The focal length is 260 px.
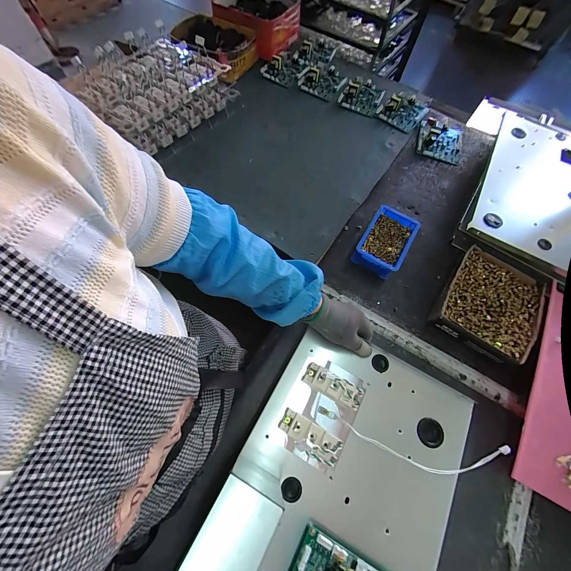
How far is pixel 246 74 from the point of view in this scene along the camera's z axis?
0.896 metres

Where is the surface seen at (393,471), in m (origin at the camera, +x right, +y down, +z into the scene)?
(0.165, 0.285, 0.397)

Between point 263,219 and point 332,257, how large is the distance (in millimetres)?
204

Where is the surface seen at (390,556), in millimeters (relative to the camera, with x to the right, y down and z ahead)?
(146, 377, 360)

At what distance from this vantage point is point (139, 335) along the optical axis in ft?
0.568

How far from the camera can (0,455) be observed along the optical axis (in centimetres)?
13.0

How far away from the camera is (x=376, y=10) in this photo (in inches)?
49.03

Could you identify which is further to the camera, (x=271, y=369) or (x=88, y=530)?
(x=271, y=369)

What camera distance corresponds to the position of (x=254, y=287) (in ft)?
1.180

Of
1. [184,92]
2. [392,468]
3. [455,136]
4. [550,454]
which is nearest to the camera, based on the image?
[392,468]

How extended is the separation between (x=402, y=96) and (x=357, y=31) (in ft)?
3.011

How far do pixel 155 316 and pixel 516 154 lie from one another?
3.180 ft

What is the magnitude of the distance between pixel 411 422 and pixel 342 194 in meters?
0.537

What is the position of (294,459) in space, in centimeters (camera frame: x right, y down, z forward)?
(1.3, 26.4, 39.3)

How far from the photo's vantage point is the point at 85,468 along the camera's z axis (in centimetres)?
16.0

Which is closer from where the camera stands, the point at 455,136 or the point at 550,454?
the point at 550,454

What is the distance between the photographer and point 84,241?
0.519 feet

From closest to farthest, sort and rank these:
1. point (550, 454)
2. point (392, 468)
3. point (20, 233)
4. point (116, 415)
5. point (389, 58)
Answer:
point (20, 233) → point (116, 415) → point (392, 468) → point (550, 454) → point (389, 58)

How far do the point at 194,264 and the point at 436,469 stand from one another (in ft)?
1.544

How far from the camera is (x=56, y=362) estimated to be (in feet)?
0.462

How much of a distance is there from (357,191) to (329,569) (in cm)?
72.5

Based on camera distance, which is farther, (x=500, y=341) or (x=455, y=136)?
(x=455, y=136)

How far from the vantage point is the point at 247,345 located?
1.829 feet
